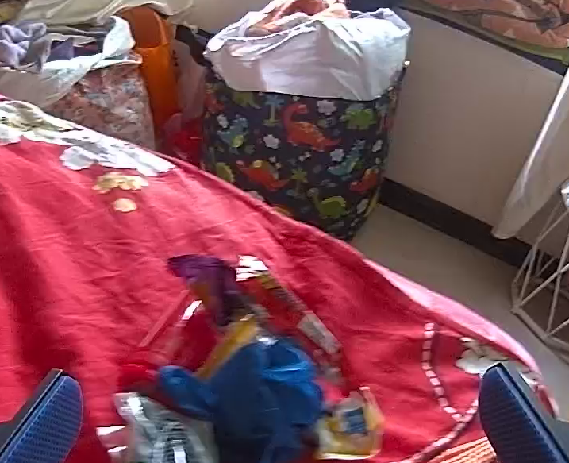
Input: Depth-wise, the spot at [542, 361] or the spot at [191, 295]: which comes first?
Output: The spot at [191, 295]
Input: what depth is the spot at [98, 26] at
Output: Roughly 132 centimeters
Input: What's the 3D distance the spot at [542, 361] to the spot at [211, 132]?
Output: Roughly 109 centimeters
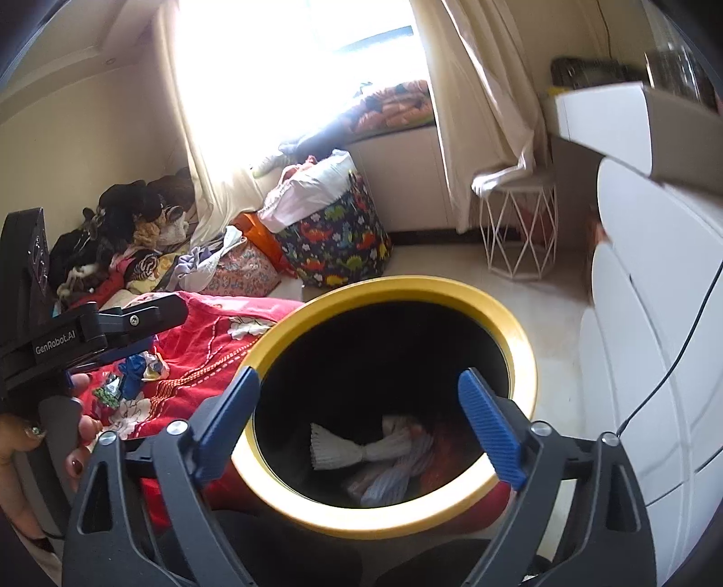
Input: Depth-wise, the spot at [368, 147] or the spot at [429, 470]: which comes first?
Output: The spot at [429, 470]
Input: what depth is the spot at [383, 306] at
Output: Roughly 32 centimeters
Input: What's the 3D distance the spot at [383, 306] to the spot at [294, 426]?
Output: Roughly 18 centimeters
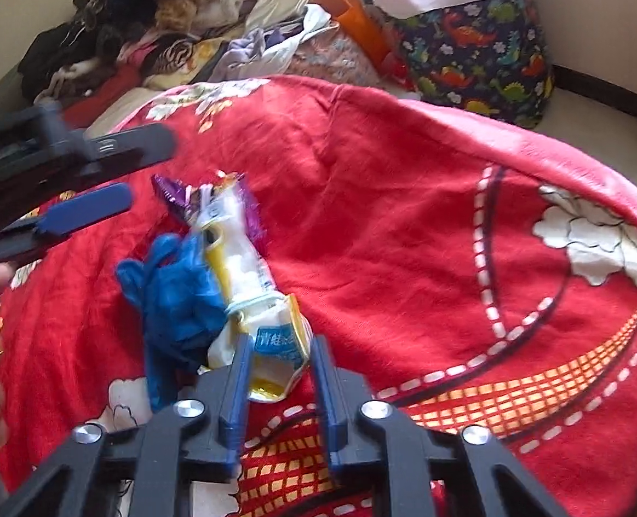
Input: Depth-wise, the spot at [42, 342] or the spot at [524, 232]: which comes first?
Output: The spot at [524, 232]
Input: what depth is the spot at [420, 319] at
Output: Roughly 13 centimeters
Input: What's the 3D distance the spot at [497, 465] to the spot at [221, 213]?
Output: Roughly 14 centimeters
